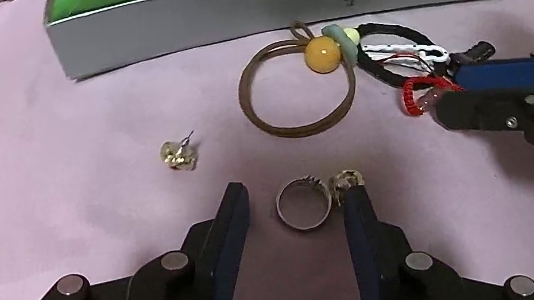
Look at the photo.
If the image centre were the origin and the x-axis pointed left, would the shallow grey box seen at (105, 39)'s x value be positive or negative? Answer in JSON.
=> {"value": "positive"}
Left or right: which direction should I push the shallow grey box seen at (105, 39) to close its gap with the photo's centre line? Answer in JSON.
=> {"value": "right"}
